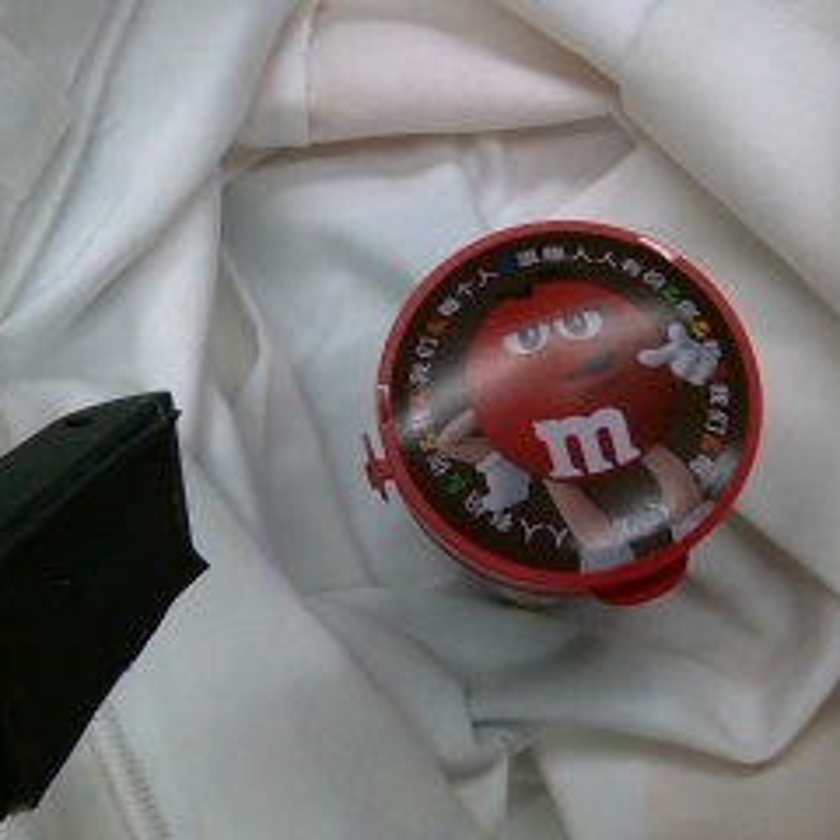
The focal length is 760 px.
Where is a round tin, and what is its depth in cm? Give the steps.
Pixel: (568, 393)
Edges: (395, 323), (737, 493)
Size in the image = √((737 − 395)² + (493 − 323)²) = 382 px
True size ≈ 6.2 cm
Distance from the camera = focal length × true size / size in the image = 760 × 6.2 / 382 = 12.3 cm
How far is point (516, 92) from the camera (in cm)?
21.6
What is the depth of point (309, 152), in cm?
22.8
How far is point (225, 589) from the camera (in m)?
0.141
